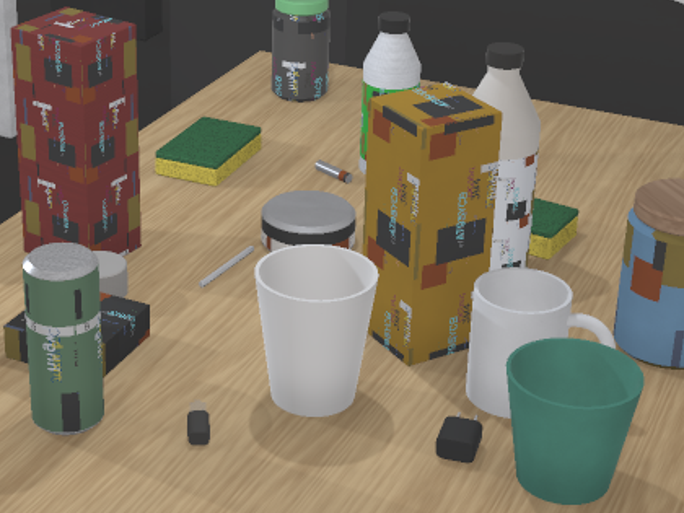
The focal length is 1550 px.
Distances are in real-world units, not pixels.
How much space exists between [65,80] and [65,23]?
0.06 meters

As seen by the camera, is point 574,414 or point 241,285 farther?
point 241,285

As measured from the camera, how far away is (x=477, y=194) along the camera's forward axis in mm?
1183

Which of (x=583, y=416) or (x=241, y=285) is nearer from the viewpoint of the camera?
(x=583, y=416)

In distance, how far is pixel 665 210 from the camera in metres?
1.18

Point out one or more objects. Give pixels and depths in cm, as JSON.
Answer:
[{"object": "mug", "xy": [517, 328], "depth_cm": 112.5}, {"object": "plug", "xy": [197, 424], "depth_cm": 111.4}, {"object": "can", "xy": [64, 337], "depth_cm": 107.4}, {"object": "sponge", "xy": [207, 150], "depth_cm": 152.2}]

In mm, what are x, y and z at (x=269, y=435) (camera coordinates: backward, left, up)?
(-1126, 53, -130)

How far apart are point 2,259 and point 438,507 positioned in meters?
0.50

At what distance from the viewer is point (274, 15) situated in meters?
1.68

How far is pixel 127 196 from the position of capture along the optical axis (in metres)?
1.35

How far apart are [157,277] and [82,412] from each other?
248mm

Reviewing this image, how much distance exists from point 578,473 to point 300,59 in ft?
2.48

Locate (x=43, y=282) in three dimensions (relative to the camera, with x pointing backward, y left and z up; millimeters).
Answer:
(-1055, 205, -18)

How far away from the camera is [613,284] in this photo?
135.5 centimetres

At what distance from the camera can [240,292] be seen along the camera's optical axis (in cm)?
131.7

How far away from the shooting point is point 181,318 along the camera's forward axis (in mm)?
1274

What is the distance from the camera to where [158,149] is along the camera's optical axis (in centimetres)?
158.5

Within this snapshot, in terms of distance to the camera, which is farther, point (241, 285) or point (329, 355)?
point (241, 285)
